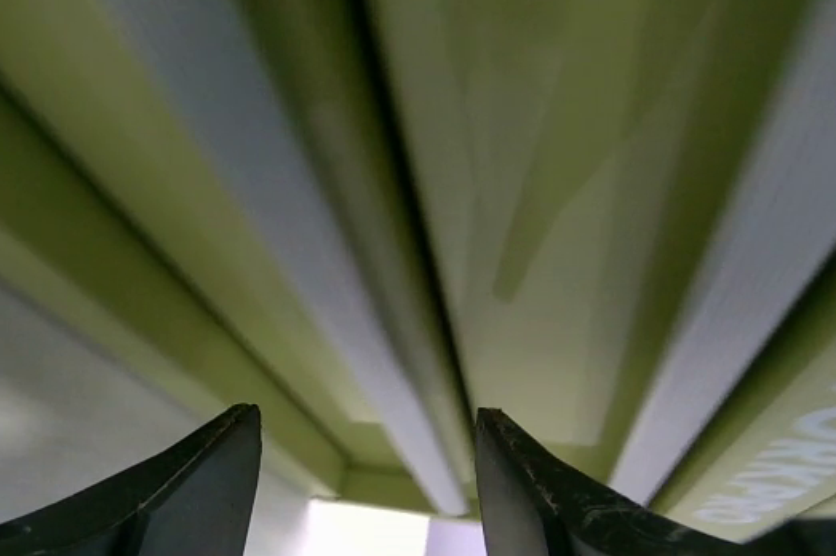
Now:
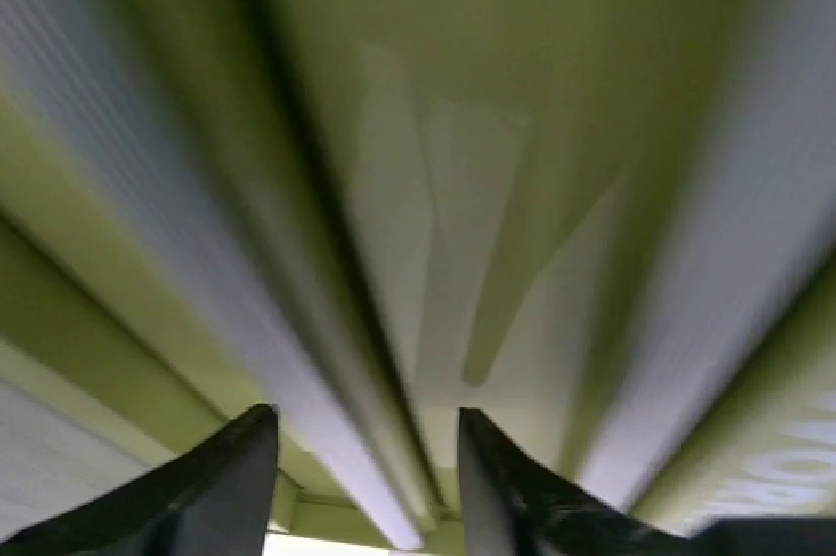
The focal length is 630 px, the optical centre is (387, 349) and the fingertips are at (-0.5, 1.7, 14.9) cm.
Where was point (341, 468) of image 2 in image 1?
[396, 427]
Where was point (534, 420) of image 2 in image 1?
[584, 383]
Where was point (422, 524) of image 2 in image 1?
[468, 491]
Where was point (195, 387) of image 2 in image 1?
[263, 354]
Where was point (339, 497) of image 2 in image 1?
[391, 462]
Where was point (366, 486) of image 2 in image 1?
[419, 450]
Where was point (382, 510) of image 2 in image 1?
[432, 475]
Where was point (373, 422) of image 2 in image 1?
[430, 388]
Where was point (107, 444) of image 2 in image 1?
[174, 405]
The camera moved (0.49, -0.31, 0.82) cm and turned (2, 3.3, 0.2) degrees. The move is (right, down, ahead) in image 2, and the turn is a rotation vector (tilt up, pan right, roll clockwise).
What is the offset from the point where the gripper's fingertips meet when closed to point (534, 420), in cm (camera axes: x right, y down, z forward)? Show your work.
In image 1: (584, 383)
Lens distortion: small, but there's too little parallax to triangulate reliably
Estimated depth ≈ 14.7 cm
Right of the camera = (x − centre x) × depth / focal length = (534 − 387) × 14.7 / 630 = 3.4 cm
Down from the camera = (y − centre y) × depth / focal length = (420 − 349) × 14.7 / 630 = 1.7 cm
From the fingertips = (right, down, depth) − fingertips = (3.4, 1.7, 14.7) − (-0.5, 1.7, 14.9) = (3.9, 0.0, -0.2) cm
Between the fingers? maybe
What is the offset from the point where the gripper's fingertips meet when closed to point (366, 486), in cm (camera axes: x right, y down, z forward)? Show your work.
In image 1: (419, 450)
Lens distortion: small
Corrected for the turn = (419, 450) rotated by (-2, -3.3, -0.2) degrees = (383, 473)
Disparity in x = 383 − 366 = 17 px
Pixels from centre = 383 − 387 = -4 px
Depth = (focal length × move right − pixels from centre × move ahead) / disparity = (630 × 0.49 − (-4) × 0.82) / 17 = (308.7 − (-3.28)) / 17 = 311.98 / 17 = 18.4 cm
Right of the camera = (x − centre x) × depth / focal length = (366 − 387) × 18.4 / 630 = -0.6 cm
Down from the camera = (y − centre y) × depth / focal length = (486 − 349) × 18.4 / 630 = 4.0 cm
From the fingertips = (right, down, depth) − fingertips = (-0.6, 4.0, 18.4) − (-0.5, 1.7, 14.9) = (-0.1, 2.3, 3.5) cm
Between the fingers? no
